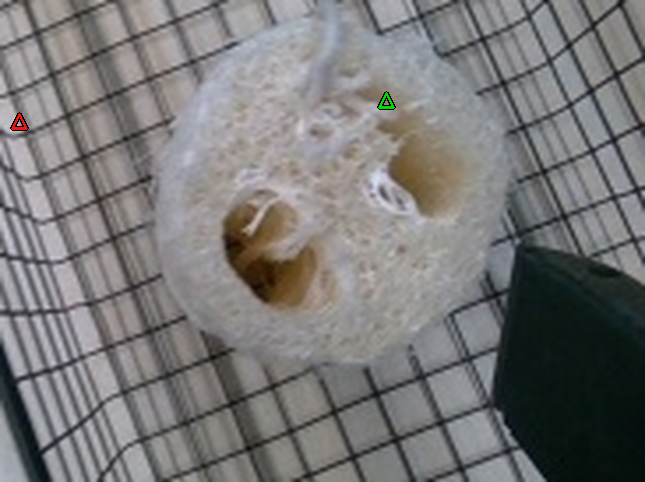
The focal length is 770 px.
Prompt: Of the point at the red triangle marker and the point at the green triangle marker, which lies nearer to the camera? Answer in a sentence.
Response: The point at the green triangle marker is closer to the camera.

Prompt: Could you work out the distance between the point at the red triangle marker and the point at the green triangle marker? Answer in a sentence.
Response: I get 4.8 in.

